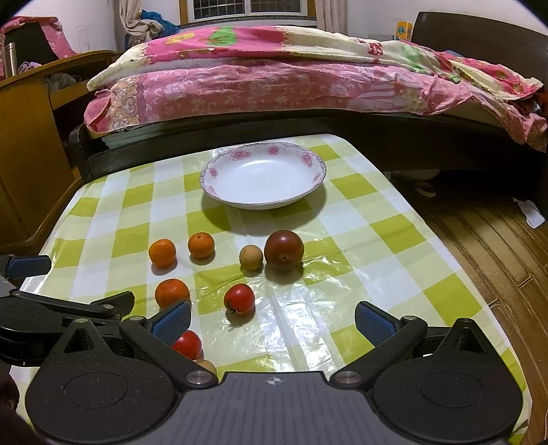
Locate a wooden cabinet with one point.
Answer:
(30,137)

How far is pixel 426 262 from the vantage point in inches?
10.11

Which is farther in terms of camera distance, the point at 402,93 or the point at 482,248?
the point at 482,248

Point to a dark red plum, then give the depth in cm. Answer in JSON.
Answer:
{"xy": [284, 250], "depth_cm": 24.6}

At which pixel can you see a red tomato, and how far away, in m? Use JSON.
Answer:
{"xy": [239, 298], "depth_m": 0.219}

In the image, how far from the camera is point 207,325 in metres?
0.223

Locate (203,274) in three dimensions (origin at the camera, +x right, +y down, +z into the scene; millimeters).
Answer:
(-79, 35, 267)

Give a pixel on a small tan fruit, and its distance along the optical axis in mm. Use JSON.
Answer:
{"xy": [251, 257], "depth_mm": 259}

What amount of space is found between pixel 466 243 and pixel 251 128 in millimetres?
712

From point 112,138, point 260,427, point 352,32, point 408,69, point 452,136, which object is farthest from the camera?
point 352,32

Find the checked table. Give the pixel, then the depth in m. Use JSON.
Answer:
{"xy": [376, 239], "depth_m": 0.290}

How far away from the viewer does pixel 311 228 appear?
12.25 inches

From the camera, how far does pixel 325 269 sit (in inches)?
10.44

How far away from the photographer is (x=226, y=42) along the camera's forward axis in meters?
0.433

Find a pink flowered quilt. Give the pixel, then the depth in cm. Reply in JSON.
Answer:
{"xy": [274, 75], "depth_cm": 41.5}

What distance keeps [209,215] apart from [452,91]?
692mm

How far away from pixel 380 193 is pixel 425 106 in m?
0.353

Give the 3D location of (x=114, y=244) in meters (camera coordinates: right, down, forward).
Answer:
(-0.221, 0.005, 0.298)

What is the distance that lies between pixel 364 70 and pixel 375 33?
2.763m

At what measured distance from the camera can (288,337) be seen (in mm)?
213

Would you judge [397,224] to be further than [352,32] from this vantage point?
No

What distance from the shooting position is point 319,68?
42.5 centimetres

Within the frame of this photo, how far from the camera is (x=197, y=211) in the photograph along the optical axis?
0.347 metres
